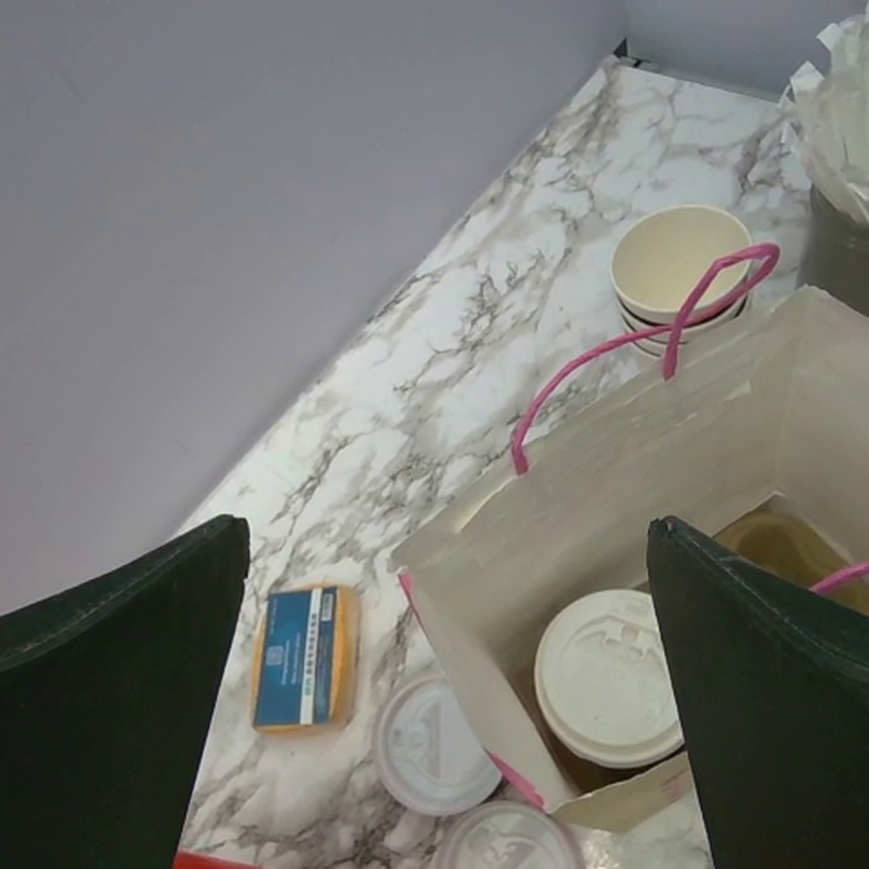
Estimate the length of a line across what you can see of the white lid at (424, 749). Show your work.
True span ≈ 8.7 cm
Opposite edges: (394, 696), (461, 812)
Apparent span = √((461 − 394)² + (812 − 696)²) = 134 px
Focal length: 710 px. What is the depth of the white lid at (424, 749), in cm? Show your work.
Depth = focal length × true span / apparent span = 710 × 8.7 / 134 = 46.1 cm
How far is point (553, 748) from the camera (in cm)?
36.7
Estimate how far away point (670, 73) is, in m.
0.804
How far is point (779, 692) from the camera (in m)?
0.086
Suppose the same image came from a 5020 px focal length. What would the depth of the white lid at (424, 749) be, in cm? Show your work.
Depth = focal length × true span / apparent span = 5020 × 8.7 / 134 = 325.9 cm
